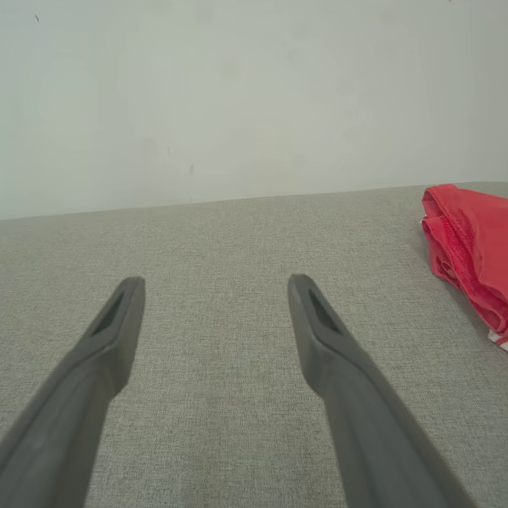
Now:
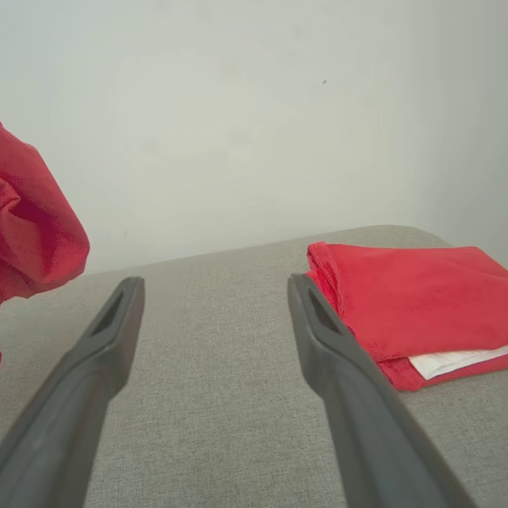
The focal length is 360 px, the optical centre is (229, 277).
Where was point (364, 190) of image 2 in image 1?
[474, 142]
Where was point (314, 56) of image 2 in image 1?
out of view
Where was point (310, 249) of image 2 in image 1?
[431, 192]
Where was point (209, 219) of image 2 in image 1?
[286, 160]
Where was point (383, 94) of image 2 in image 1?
out of view
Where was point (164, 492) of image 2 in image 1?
[247, 458]
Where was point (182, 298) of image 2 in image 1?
[261, 238]
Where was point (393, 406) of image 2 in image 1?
on the gripper
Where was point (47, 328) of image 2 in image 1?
[109, 254]
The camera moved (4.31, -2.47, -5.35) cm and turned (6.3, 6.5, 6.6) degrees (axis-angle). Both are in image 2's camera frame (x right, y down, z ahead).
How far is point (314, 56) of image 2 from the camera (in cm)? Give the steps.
In image 1: out of view, so can't triangulate
Depth ≈ 56.3 cm
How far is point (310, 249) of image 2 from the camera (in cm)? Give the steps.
In image 1: (431, 192)
Lens distortion: small
Corrected for the turn = (431, 192) rotated by (-6.3, -6.5, -6.6) degrees = (369, 218)
Shift in x = 369 − 310 = 59 px
Pixels from centre = 369 − 229 = 140 px
Depth = (focal length × move right − pixels from centre × move ahead) ÷ shift = (360 × 4.31 − 140 × (-5.35)) ÷ 59 = (1551.6 − (-749)) ÷ 59 = 2300.6 ÷ 59 = 39.0 cm
